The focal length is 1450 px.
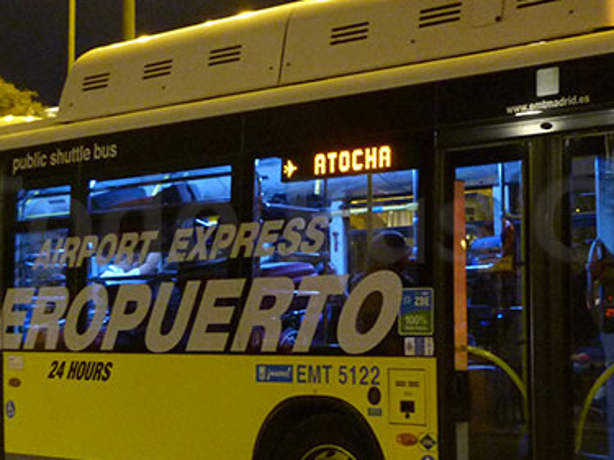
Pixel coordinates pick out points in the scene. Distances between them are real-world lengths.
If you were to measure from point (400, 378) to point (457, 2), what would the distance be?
240 cm

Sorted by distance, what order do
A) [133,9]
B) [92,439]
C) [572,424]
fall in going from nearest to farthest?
[572,424], [92,439], [133,9]

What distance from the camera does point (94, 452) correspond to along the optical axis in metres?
10.6

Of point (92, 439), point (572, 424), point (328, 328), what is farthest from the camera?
point (92, 439)

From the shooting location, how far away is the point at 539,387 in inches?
306

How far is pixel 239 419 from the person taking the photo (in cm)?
953

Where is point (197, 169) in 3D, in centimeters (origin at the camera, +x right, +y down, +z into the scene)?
(-76, -42, 1002)

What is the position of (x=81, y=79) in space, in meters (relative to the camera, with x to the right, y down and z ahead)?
(-1.81, -1.21, 11.64)

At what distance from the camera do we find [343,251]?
8947 millimetres

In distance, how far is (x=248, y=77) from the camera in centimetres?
1018

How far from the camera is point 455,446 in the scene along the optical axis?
27.0 feet

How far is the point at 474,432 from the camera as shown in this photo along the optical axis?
814 cm

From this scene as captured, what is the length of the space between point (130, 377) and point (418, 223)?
284 centimetres

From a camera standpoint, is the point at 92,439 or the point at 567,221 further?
the point at 92,439

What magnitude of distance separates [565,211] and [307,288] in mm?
2012

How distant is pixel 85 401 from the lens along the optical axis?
421 inches

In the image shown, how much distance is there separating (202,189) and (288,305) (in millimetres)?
1177

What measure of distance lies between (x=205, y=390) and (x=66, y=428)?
160cm

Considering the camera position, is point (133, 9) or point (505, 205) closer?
point (505, 205)

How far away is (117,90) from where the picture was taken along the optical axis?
1121cm

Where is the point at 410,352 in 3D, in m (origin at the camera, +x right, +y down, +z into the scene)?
(0.60, 0.72, 8.48)

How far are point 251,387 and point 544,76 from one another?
2890 millimetres
